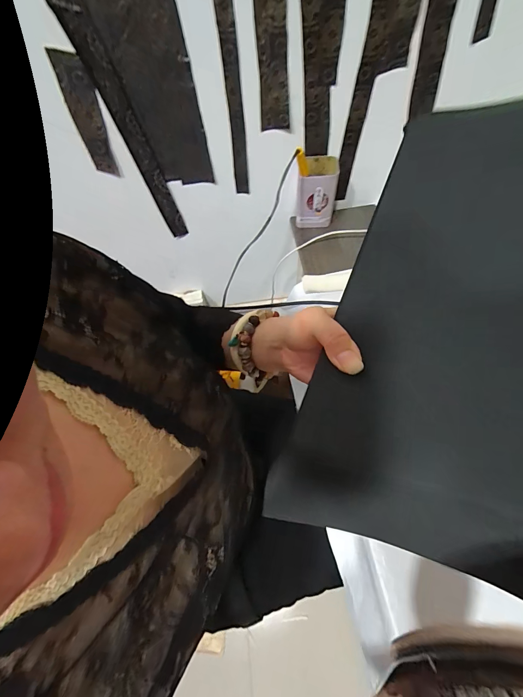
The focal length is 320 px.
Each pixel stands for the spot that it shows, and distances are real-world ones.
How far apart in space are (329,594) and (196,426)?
3.206 ft

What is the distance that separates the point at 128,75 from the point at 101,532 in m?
0.586

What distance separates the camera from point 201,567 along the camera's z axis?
10.78 inches

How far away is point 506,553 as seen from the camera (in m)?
0.167

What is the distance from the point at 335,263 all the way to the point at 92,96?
48.5 centimetres

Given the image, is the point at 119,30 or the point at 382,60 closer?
the point at 119,30

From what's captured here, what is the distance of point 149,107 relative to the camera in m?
0.510

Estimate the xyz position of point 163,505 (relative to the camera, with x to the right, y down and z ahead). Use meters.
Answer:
(-0.078, 0.125, 0.256)

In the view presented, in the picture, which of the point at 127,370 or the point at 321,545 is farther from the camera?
the point at 321,545

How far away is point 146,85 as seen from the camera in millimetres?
485

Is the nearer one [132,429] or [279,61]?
[132,429]

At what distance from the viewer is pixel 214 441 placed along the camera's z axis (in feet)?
1.029

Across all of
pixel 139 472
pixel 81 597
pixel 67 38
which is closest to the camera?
pixel 81 597

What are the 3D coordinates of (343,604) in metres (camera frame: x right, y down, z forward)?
(0.239, 0.747, 0.936)

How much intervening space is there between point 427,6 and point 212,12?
0.963 feet

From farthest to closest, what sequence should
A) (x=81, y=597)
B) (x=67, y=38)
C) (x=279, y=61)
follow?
(x=279, y=61) > (x=67, y=38) > (x=81, y=597)

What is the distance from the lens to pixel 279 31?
44.3 centimetres

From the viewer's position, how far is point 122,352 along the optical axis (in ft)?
0.843

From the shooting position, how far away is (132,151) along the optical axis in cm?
55.3

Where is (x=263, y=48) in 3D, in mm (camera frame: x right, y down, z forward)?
(3, -436, 466)

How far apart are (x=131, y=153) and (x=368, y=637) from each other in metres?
0.811

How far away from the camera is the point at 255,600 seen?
492 mm

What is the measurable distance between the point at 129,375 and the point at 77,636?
16.1cm
